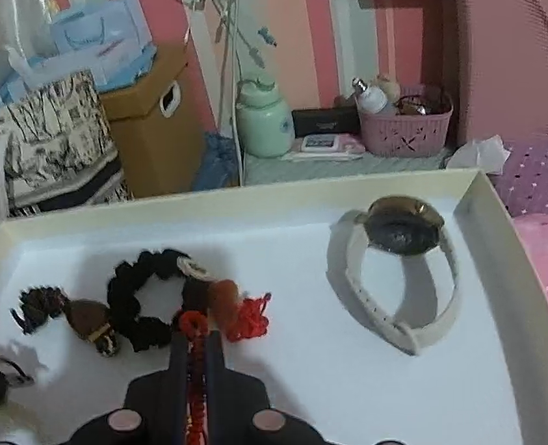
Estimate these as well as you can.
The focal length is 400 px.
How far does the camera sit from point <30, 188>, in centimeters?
~47.2 cm
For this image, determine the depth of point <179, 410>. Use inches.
~3.1 in
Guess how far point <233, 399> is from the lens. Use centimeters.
~8.4 cm
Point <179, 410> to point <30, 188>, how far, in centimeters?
~51.0 cm
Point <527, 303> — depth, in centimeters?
~16.5 cm
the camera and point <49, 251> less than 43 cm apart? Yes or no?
yes
